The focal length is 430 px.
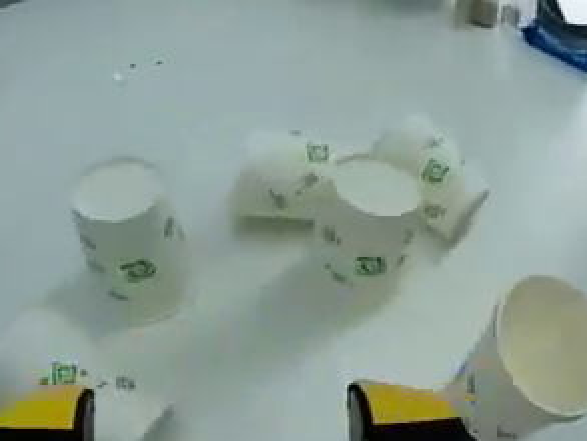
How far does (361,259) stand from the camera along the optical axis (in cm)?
23.1

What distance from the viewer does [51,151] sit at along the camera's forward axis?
1.163ft

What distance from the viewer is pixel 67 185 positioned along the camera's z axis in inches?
12.75

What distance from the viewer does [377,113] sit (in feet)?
1.443

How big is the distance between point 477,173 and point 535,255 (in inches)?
3.72

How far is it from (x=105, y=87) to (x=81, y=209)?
31.4 centimetres

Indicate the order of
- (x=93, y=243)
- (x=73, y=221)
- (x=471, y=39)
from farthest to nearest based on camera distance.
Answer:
(x=471, y=39), (x=73, y=221), (x=93, y=243)

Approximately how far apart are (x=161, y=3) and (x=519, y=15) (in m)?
0.735

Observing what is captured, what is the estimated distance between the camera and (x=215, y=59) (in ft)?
1.658

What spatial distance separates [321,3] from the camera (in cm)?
70.6

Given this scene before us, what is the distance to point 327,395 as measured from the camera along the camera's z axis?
228 millimetres

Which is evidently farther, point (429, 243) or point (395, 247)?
point (429, 243)

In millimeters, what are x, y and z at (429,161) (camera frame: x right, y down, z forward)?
(99, -40, 292)

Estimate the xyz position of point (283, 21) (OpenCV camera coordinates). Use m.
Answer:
(-0.007, -0.314, 0.620)

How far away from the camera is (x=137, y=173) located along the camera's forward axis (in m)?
0.222

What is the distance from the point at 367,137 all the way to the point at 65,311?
0.308 m

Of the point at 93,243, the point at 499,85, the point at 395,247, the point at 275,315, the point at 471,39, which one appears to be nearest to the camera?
the point at 93,243

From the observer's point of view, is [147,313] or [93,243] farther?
[147,313]

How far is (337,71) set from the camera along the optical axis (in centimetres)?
50.3

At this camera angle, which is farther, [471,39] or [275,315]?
[471,39]

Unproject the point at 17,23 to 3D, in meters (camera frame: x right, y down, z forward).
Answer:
(-0.524, -0.383, 0.626)

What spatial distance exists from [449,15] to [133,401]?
84.4 cm

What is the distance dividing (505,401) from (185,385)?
0.168 metres
